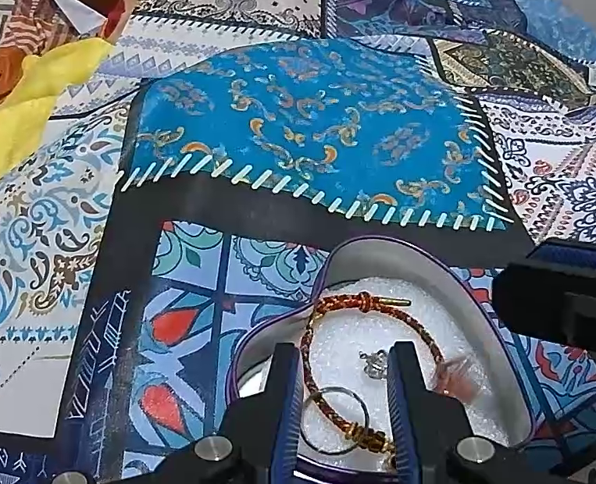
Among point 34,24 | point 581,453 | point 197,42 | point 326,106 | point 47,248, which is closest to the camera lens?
point 581,453

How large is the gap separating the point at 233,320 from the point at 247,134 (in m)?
0.105

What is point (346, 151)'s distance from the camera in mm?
274

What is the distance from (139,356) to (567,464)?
162 millimetres

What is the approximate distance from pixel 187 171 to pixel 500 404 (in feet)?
0.555

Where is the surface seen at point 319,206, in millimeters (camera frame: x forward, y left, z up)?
(236, -10, 18)

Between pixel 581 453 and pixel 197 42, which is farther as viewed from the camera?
pixel 197 42

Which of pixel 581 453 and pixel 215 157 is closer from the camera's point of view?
pixel 581 453

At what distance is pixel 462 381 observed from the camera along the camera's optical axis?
159mm

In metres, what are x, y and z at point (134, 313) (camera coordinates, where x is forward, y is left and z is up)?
(0.179, 0.064, -0.028)

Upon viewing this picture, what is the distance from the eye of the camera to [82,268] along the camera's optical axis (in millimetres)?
207

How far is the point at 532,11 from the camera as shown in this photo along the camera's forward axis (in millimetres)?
666

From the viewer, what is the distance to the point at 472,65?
1.427 ft

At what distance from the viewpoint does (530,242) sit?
247mm

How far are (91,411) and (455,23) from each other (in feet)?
2.190

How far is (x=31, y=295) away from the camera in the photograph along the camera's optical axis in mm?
204

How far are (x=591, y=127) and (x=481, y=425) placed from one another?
0.292m

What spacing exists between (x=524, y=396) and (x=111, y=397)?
5.74 inches

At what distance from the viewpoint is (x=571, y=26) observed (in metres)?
0.661

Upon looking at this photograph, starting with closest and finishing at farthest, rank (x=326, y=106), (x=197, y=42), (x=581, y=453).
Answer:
(x=581, y=453) < (x=326, y=106) < (x=197, y=42)

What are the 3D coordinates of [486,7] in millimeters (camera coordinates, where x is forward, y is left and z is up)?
(667, -296, 382)

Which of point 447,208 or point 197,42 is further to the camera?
point 197,42

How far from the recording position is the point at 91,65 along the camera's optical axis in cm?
43.0
